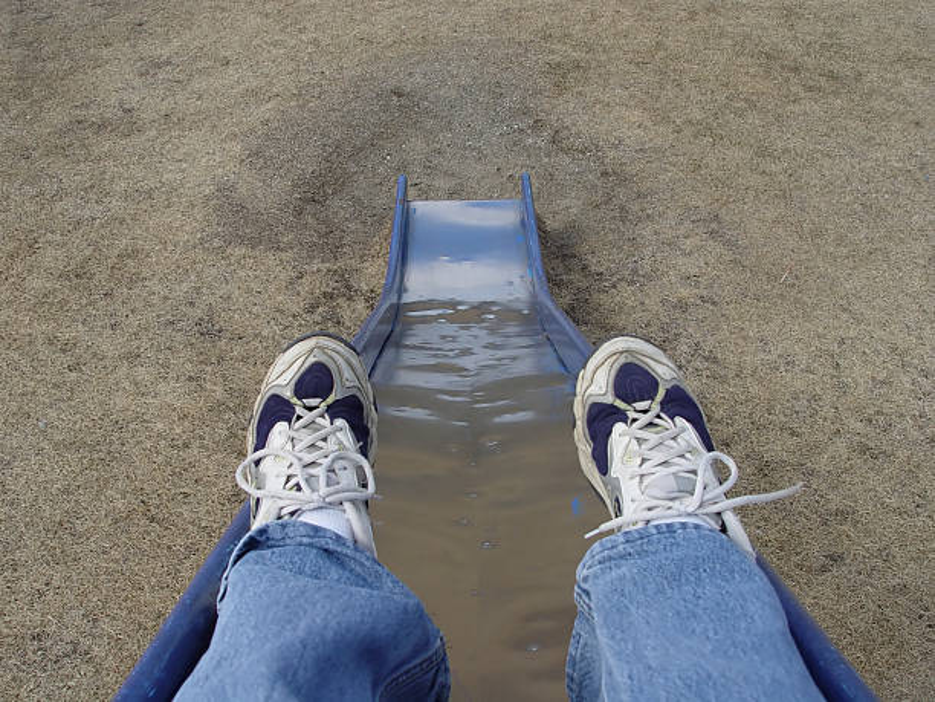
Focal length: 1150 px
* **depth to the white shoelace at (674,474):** 96.7 cm.
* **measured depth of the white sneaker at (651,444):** 100.4 cm.
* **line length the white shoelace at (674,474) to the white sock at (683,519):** 5.9 cm.
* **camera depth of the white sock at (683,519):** 91.6 cm.
